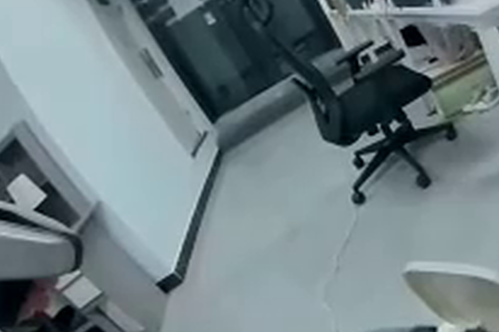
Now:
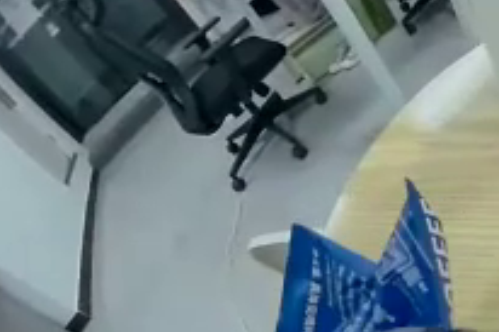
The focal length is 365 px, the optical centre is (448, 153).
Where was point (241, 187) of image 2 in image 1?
[360, 201]
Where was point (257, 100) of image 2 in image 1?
[394, 124]
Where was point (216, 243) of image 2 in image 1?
[324, 246]
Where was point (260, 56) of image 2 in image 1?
[408, 85]
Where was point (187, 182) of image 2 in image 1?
[306, 183]
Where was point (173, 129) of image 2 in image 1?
[307, 133]
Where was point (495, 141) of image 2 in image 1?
out of view
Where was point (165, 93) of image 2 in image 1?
[312, 100]
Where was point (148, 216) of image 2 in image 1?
[264, 205]
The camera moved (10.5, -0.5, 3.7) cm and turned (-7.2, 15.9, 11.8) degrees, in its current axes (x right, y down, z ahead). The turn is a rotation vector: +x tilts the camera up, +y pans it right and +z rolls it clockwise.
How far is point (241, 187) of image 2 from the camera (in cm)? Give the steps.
Same point in image 1: (360, 201)
Lens distortion: too large to triangulate
Depth by eye ≈ 166.1 cm
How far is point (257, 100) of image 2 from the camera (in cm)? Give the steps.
Same point in image 1: (394, 124)
Lens distortion: too large to triangulate
Depth by eye ≈ 202.5 cm
